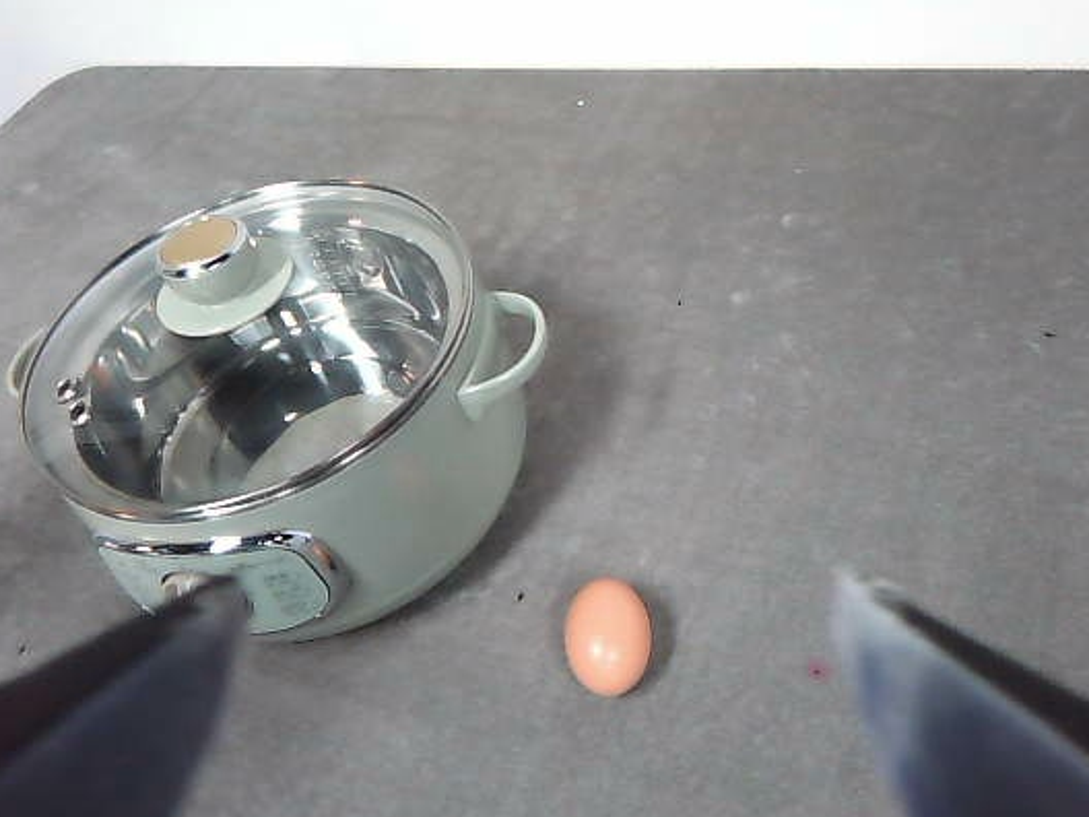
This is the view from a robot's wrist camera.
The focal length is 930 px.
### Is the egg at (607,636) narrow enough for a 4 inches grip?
yes

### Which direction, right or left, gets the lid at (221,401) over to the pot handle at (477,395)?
right

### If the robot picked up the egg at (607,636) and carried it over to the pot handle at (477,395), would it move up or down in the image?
up

